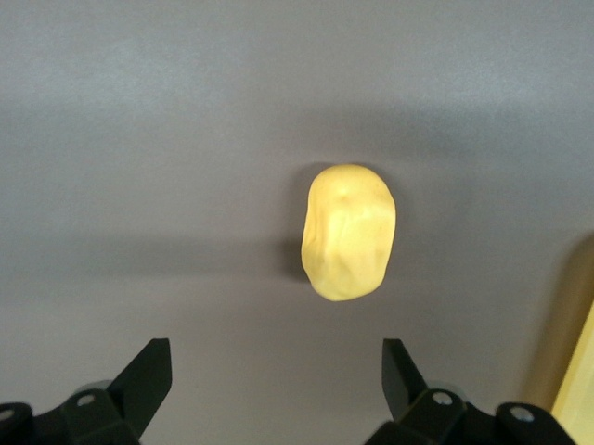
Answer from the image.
1. the depth at the surface at [389, 224], in cm? Just the number.
19.8
2. What is the distance between the surface at [538, 260] and the surface at [314, 405], measured point to point, in cm? Just the number.
21.3
3. Tell me the distance from the camera to the surface at [228, 291]. Use cm. Just the number.
26.9
